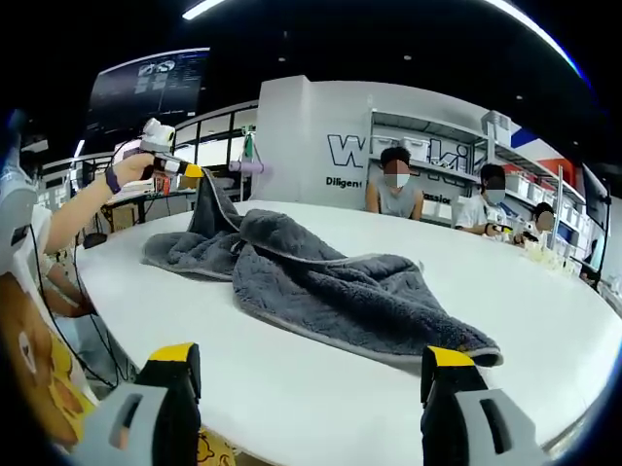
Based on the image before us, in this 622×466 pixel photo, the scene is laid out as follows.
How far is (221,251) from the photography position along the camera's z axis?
13.48 inches

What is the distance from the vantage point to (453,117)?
2524 millimetres

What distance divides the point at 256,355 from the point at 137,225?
0.81 metres

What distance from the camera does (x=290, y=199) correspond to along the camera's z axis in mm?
3482

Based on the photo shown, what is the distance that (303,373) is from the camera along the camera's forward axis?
14.8 cm

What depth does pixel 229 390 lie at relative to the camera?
0.388 ft

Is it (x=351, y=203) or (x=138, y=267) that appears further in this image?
(x=351, y=203)

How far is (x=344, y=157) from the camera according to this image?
3259 millimetres

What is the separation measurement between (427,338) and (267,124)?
385.8cm

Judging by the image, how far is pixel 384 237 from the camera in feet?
2.04

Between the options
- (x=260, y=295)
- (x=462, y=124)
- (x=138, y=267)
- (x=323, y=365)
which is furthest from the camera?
(x=462, y=124)

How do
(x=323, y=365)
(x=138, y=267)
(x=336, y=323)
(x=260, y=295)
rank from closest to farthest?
(x=323, y=365), (x=336, y=323), (x=260, y=295), (x=138, y=267)

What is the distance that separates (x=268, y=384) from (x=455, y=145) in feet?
12.65

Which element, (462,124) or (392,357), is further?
(462,124)

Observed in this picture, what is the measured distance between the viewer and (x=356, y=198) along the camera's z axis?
3339 millimetres

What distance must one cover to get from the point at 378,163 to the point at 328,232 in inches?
105.40

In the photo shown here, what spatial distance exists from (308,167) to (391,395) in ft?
11.58

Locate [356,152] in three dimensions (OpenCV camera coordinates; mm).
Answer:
(755, -1361, 3189)

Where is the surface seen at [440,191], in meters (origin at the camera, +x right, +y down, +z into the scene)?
(1.983, -0.686, 2.669)

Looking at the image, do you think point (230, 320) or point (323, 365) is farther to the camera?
point (230, 320)

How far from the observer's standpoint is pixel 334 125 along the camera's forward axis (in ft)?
10.34

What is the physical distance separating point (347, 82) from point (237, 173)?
2.50 metres

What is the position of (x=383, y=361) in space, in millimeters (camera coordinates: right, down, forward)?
(70, 123, 161)
